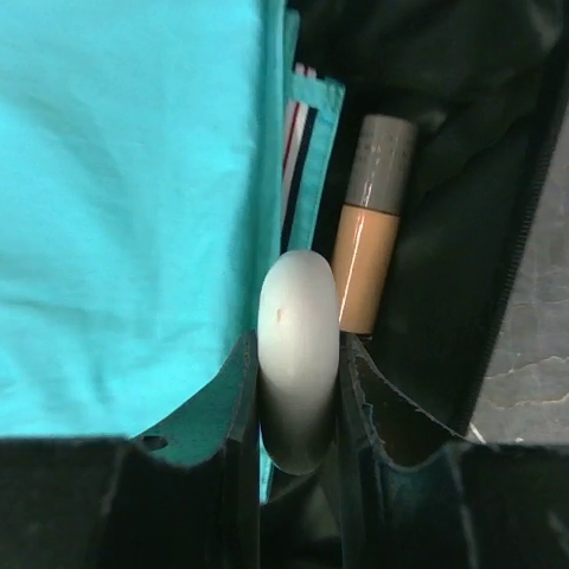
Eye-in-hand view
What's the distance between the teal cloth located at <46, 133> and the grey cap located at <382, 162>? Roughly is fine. About 6 inches.
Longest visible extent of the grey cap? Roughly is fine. About 2 inches.
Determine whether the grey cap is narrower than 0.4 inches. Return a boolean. False
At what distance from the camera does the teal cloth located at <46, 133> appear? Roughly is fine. About 9 inches.
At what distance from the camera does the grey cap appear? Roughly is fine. About 10 inches.
